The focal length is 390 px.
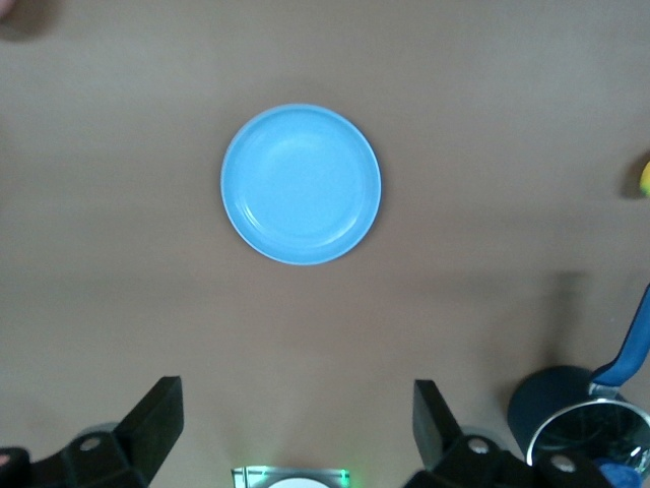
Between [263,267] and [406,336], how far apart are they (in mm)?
228

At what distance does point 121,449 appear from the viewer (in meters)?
0.110

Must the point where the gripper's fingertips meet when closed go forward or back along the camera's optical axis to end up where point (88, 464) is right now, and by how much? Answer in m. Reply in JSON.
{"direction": "back", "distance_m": 0.066}

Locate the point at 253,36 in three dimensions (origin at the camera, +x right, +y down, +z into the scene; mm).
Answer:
(-87, -245, 457)

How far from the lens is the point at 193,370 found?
601mm

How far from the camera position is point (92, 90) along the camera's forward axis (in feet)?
1.579

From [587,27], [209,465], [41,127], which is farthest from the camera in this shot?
[209,465]

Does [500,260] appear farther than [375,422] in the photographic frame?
No

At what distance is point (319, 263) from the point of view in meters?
0.540

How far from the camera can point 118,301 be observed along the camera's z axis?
1.867 ft

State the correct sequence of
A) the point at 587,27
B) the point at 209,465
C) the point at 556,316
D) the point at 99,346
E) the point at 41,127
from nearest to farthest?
the point at 587,27
the point at 41,127
the point at 556,316
the point at 99,346
the point at 209,465

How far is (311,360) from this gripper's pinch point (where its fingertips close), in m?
0.439

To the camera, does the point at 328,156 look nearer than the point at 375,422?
Yes

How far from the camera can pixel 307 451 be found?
0.642m

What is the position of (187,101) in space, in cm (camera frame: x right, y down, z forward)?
(-17.3, -17.8, 48.1)

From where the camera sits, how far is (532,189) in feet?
1.639

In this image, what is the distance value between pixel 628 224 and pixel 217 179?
1.766 ft

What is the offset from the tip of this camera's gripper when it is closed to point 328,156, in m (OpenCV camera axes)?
(0.012, -0.172, 0.328)

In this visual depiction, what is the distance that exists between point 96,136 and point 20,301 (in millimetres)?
283

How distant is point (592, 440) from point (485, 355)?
170 mm

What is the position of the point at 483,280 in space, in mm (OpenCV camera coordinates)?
(215, 47, 539)

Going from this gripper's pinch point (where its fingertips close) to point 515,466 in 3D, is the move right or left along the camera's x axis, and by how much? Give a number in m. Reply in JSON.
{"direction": "right", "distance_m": 0.061}

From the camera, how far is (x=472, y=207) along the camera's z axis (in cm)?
50.9

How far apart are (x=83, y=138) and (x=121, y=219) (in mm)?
111

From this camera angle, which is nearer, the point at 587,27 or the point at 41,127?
the point at 587,27

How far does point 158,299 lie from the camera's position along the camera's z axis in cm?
56.6

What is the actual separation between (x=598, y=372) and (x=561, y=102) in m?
0.341
